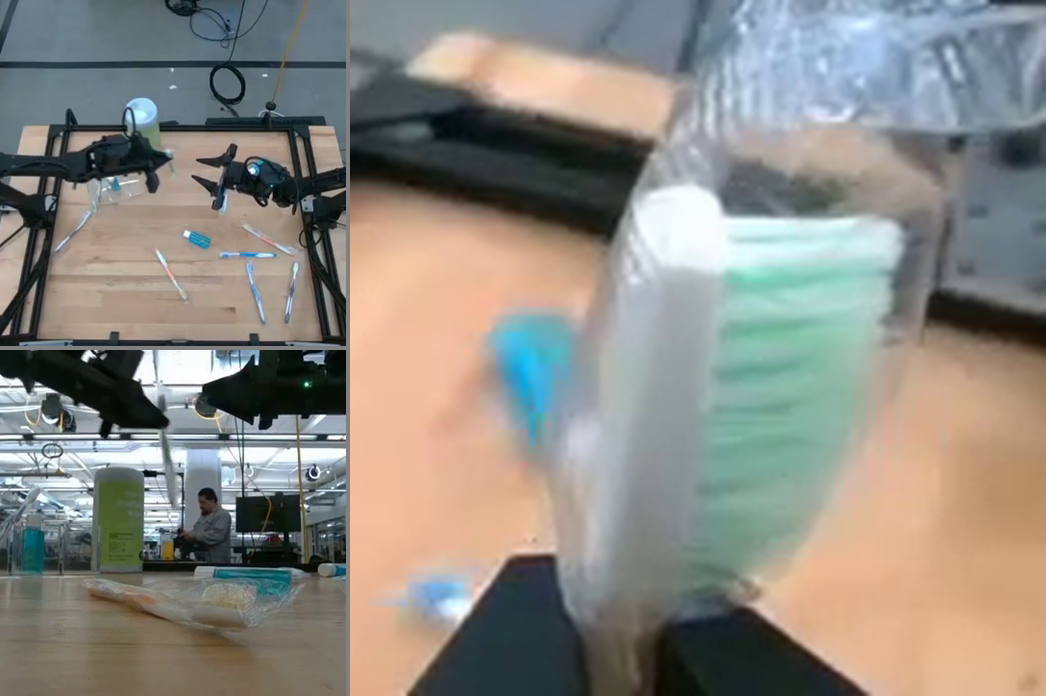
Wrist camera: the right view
the wrapped green toothbrush at column 736, row 386 compared to the surface at column 509, row 288, nearer: the wrapped green toothbrush at column 736, row 386
farther target (the surface at column 999, row 240, the surface at column 473, row 435): the surface at column 999, row 240
extra camera distance the surface at column 432, row 107 compared to the surface at column 473, row 293: 88 millimetres
front-most of the surface at column 453, row 333, the surface at column 1039, row 232: the surface at column 453, row 333
the surface at column 473, row 435–the wrapped green toothbrush at column 736, row 386 distance: 409 millimetres
